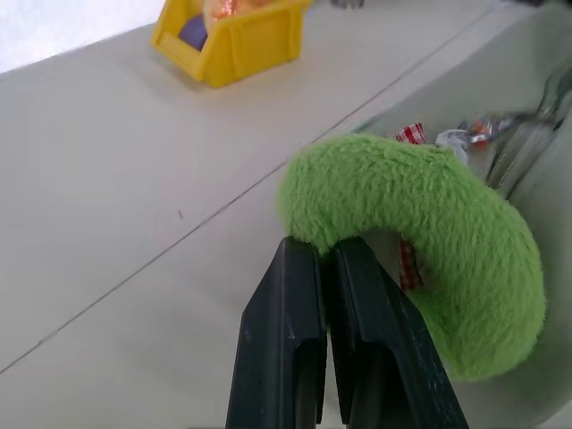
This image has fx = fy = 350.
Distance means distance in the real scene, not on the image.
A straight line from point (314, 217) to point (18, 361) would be 23 cm long.
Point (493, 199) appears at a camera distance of 8 cm.
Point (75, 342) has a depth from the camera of 22 cm.
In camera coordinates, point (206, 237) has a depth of 28 cm.
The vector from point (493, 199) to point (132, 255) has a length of 25 cm.
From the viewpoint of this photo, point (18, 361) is 21 cm away.
